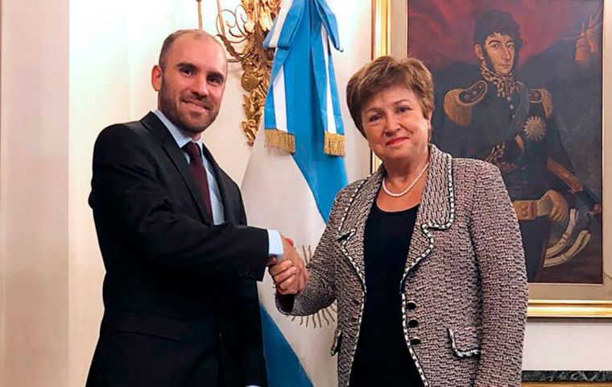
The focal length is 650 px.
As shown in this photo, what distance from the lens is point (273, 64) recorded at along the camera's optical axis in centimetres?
230

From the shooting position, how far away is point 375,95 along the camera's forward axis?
165 cm

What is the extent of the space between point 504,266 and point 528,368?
1113 mm

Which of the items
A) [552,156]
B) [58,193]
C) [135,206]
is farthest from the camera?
[552,156]

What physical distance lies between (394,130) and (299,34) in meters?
0.83

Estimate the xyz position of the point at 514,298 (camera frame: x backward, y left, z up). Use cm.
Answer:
(-141, -45, -23)

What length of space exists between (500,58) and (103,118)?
1.47 meters

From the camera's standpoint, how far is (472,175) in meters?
1.54

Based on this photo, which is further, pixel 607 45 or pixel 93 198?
pixel 607 45

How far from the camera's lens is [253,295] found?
1706 mm

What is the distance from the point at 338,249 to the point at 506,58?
1.21 m

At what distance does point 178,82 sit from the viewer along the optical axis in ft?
5.50

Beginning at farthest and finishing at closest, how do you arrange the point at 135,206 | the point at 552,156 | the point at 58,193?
the point at 552,156 > the point at 58,193 > the point at 135,206

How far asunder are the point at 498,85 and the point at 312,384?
1.28 meters

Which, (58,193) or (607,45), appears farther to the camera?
(607,45)

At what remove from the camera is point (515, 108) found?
2.43 m

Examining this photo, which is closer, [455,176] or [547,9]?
[455,176]

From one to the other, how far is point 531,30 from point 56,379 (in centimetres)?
207

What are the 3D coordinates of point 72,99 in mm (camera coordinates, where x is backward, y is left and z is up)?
(-2061, 740, 298)

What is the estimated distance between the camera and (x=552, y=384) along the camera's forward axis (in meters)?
2.35

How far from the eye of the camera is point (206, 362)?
153cm

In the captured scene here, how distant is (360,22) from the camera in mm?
2516

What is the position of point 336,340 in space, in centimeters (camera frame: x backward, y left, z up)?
(-165, -8, -37)
